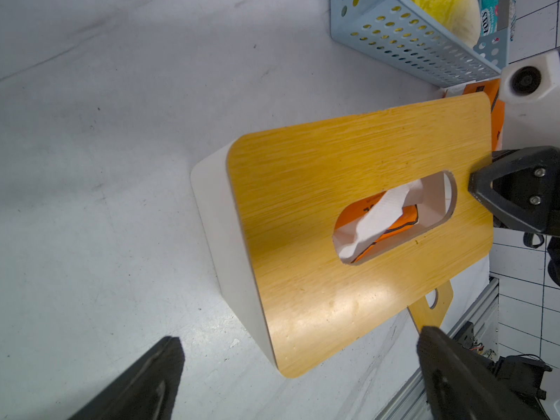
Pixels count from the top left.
Distance from the claw tips to the blue perforated basket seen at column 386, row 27 is estimated at 272 mm.
